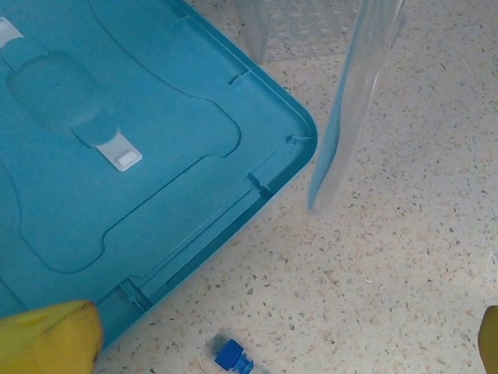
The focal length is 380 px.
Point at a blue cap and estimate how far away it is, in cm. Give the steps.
Pixel: (231, 357)
Opposite edges: (221, 348), (249, 372)
Size in pixels = sqrt((249 - 221)^2 + (372 - 348)^2) = 37 px
True size ≈ 2.1 cm
Depth = focal length * true size / size in pixels = 380 * 2.1 / 37 = 21.6 cm
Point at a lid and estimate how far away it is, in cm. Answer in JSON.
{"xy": [131, 138], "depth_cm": 26.9}
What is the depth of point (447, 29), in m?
0.390
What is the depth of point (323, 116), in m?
0.314
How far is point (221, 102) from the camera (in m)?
0.295
